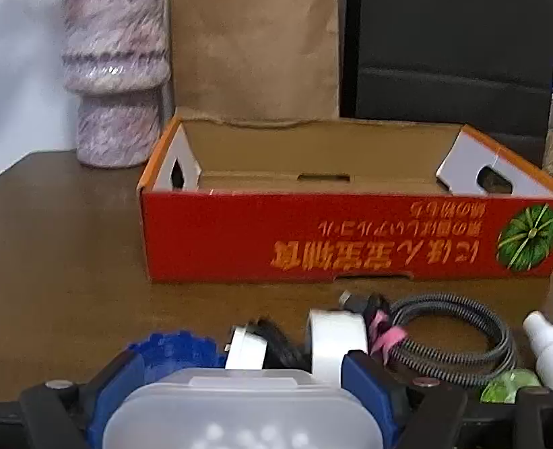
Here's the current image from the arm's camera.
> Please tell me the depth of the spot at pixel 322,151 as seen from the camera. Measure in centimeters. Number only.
56.0
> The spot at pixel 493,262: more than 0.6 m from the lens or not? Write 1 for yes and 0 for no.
0
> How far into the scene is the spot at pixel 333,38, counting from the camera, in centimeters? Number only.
58.5
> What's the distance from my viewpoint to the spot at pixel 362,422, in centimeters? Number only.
9.9
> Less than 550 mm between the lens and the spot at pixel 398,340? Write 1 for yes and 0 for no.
1
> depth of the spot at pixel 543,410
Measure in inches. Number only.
3.4
